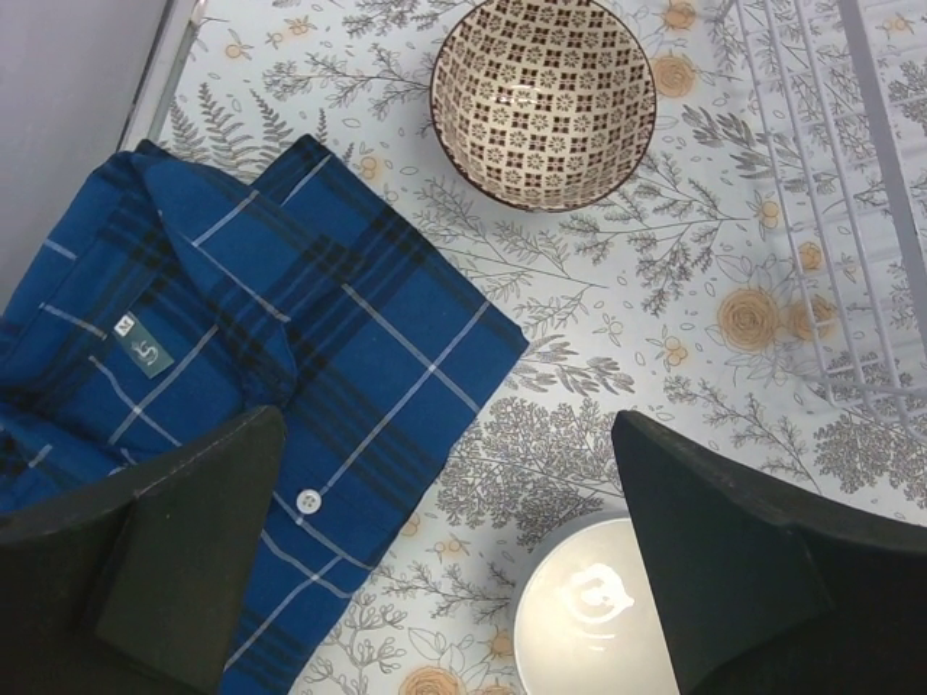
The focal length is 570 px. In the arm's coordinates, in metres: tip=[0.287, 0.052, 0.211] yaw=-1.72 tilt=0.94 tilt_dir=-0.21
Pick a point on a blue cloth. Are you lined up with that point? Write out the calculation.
Blue cloth: pixel (287, 293)
Spot straight below the gripper: (425, 404)
Offset right in the picture ~ -0.074 m
Offset up in the picture ~ 0.059 m
Picture right, in the arm's axes = (cos(yaw), sin(yaw)) = (cos(-1.72), sin(-1.72)) = (-0.149, -0.989)
Picture up, in the arm's axes = (-sin(yaw), cos(yaw)) = (0.989, -0.149)
Move = offset right * picture right + offset up * picture up = -0.074 * (-0.149, -0.989) + 0.059 * (0.989, -0.149) = (0.069, 0.064) m
Target = tip + move = (0.287, 0.052) + (0.069, 0.064) = (0.356, 0.116) m
Distance to move = sqrt(0.069**2 + 0.064**2) = 0.094 m
Lined up (within 0.02 m)? 0.094 >= 0.02, so no
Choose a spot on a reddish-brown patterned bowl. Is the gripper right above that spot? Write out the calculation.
Reddish-brown patterned bowl: pixel (545, 94)
Spot straight below the gripper: (425, 404)
Offset right in the picture ~ 0.070 m
Offset up in the picture ~ 0.183 m
Picture right, in the arm's axes = (cos(yaw), sin(yaw)) = (cos(-1.72), sin(-1.72)) = (-0.149, -0.989)
Picture up, in the arm's axes = (-sin(yaw), cos(yaw)) = (0.989, -0.149)
Move = offset right * picture right + offset up * picture up = 0.070 * (-0.149, -0.989) + 0.183 * (0.989, -0.149) = (0.171, -0.096) m
Target = tip + move = (0.287, 0.052) + (0.171, -0.096) = (0.458, -0.044) m
Distance to move = sqrt(0.171**2 + (-0.096)**2) = 0.196 m
Lined up (within 0.02 m)? 0.196 >= 0.02, so no
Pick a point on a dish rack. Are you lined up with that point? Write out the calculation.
Dish rack: pixel (832, 78)
Spot straight below the gripper: (425, 404)
Offset right in the picture ~ 0.260 m
Offset up in the picture ~ 0.209 m
Picture right, in the arm's axes = (cos(yaw), sin(yaw)) = (cos(-1.72), sin(-1.72)) = (-0.149, -0.989)
Picture up, in the arm's axes = (-sin(yaw), cos(yaw)) = (0.989, -0.149)
Move = offset right * picture right + offset up * picture up = 0.260 * (-0.149, -0.989) + 0.209 * (0.989, -0.149) = (0.168, -0.288) m
Target = tip + move = (0.287, 0.052) + (0.168, -0.288) = (0.455, -0.236) m
Distance to move = sqrt(0.168**2 + (-0.288)**2) = 0.333 m
Lined up (within 0.02 m)? 0.333 >= 0.02, so no
